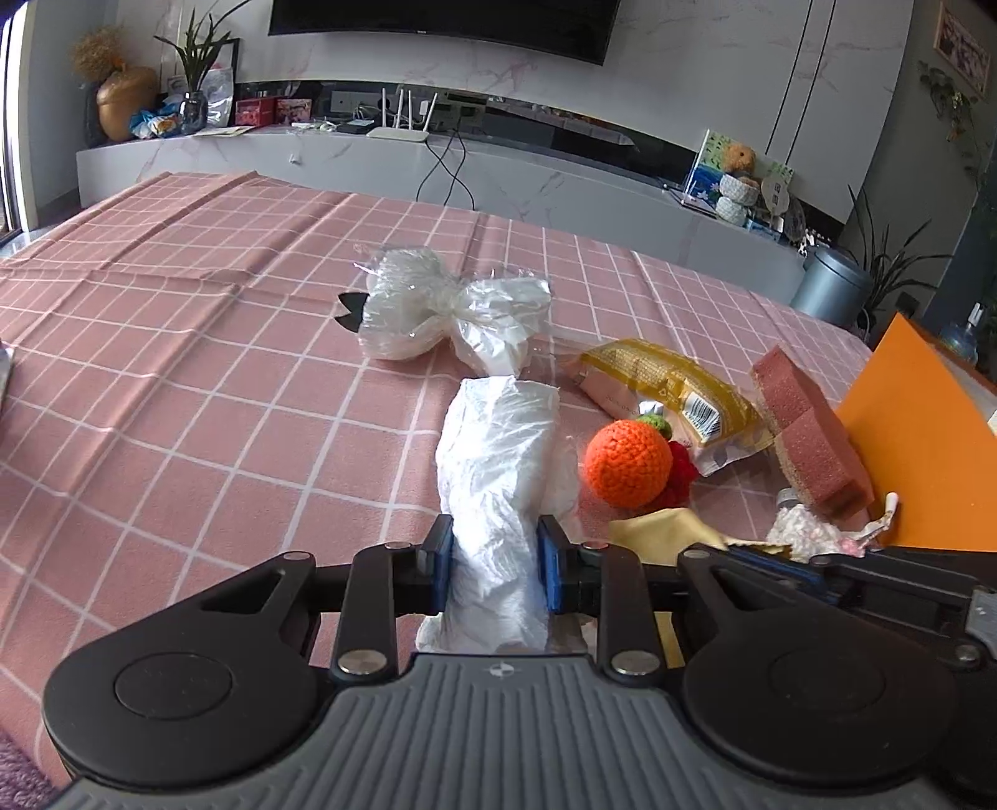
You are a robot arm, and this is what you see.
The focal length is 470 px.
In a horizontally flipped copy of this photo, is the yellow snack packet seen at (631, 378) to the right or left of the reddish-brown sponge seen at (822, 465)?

right

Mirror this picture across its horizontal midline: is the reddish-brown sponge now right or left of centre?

right

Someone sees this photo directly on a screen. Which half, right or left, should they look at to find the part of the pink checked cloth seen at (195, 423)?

left

